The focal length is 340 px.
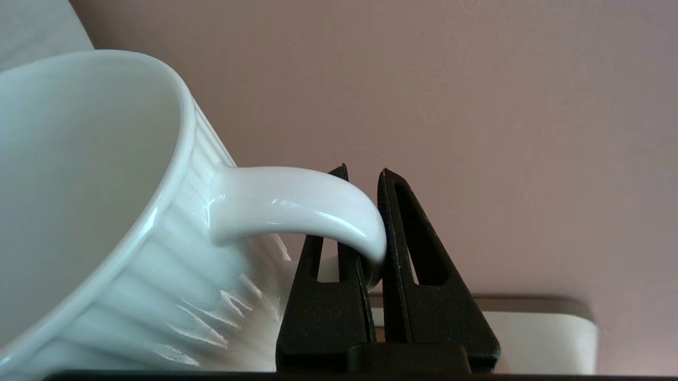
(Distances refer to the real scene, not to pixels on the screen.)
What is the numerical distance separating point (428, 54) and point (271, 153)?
171mm

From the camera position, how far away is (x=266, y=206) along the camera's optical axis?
0.08 m

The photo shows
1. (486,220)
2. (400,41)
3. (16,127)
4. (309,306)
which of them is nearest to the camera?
(309,306)

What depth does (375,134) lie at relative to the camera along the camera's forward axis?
29.9 centimetres

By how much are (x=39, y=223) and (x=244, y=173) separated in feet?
0.30

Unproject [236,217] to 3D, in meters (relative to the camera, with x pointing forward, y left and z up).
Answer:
(0.076, 0.023, -0.006)

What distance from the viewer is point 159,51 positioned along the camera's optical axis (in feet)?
0.89

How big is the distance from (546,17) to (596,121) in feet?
0.31

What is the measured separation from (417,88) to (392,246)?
0.20 metres

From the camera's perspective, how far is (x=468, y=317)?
0.236 feet

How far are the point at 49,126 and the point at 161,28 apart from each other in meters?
0.18

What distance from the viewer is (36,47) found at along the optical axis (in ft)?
0.69

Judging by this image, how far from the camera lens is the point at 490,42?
22.7 cm

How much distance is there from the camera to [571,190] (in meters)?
0.30

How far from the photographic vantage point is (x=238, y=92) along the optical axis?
0.940ft

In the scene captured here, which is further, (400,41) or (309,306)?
(400,41)

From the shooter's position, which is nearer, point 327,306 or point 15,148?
point 327,306

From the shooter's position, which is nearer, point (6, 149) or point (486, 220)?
point (6, 149)

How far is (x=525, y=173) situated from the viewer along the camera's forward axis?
29.7 cm

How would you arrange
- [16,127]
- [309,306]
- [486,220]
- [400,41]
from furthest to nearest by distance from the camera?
1. [486,220]
2. [400,41]
3. [16,127]
4. [309,306]

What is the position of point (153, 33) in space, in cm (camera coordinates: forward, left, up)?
(25.9, 14.4, 12.2)

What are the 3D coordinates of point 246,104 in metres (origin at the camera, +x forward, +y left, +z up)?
(0.295, 0.082, 0.076)

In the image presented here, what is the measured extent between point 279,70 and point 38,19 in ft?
0.50
